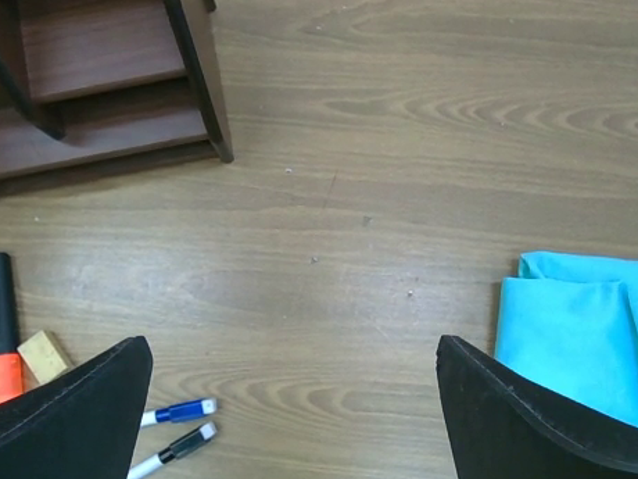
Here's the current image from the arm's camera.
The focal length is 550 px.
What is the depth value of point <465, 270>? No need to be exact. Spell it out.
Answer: fifteen inches
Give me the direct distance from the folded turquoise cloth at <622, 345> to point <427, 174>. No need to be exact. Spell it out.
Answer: seven inches
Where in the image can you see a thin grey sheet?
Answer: not found
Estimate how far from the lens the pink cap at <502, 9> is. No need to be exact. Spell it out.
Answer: not found
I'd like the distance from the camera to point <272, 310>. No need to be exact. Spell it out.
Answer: fifteen inches
